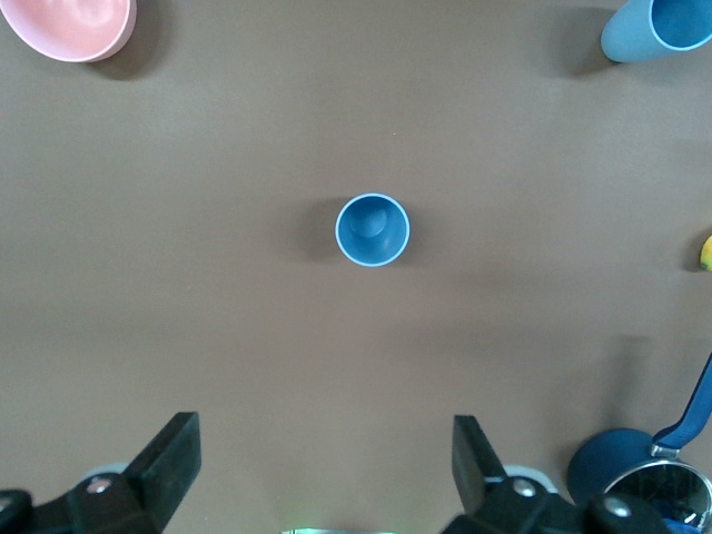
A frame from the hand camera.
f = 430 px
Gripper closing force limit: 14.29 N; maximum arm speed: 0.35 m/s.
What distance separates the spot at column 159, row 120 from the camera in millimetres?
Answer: The camera is 524 mm from the spot at column 159, row 120.
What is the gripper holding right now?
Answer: Nothing
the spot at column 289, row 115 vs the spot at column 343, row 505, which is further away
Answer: The spot at column 343, row 505 is further.
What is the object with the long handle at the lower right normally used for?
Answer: It is normally used for cooking or heating food.
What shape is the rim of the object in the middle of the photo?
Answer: Round, like a circle
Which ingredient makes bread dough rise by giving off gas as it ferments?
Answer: Yeast
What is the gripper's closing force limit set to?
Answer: 14.29 N
